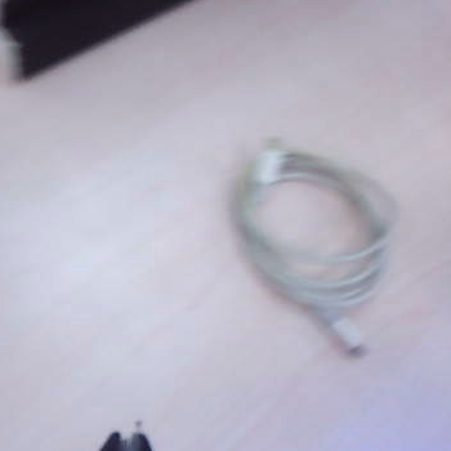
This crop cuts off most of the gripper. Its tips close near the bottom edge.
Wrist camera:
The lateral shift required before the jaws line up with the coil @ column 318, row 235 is 3.0 in right.
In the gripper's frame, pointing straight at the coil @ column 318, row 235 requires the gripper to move down.
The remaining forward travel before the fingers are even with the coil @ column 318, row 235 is 7.7 in.
